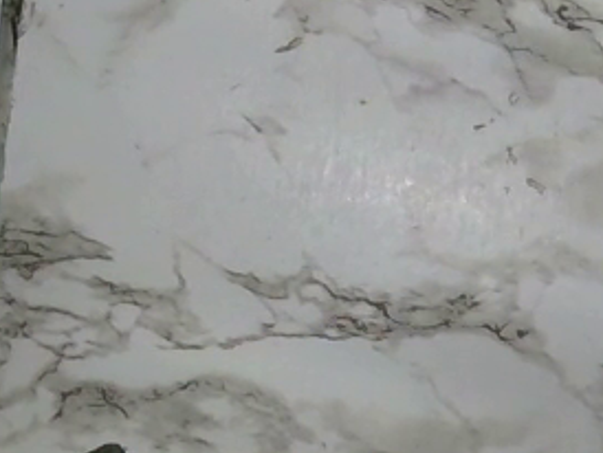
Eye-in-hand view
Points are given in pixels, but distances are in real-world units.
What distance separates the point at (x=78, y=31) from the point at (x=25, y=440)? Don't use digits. five inches
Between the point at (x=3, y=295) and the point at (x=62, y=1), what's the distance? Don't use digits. four inches
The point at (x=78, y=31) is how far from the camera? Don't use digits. twelve inches
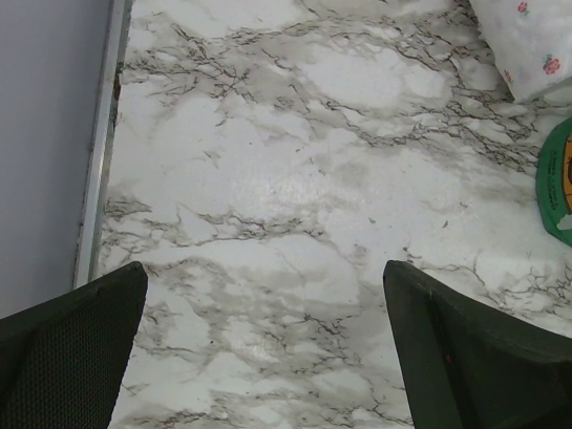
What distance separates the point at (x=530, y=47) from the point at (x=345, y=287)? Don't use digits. eight inches
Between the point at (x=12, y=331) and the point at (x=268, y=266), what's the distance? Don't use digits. ten inches
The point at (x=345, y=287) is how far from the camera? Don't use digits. twelve inches
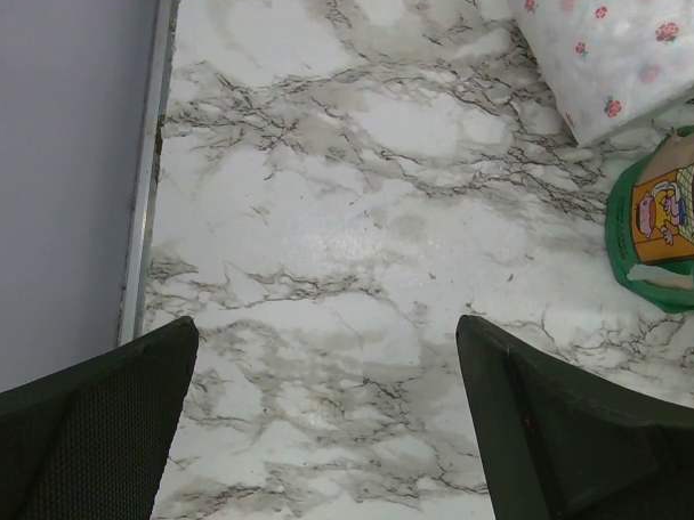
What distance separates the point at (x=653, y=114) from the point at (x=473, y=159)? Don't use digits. four inches
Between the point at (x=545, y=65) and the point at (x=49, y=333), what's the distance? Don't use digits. fifteen inches
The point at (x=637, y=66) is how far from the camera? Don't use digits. nine inches
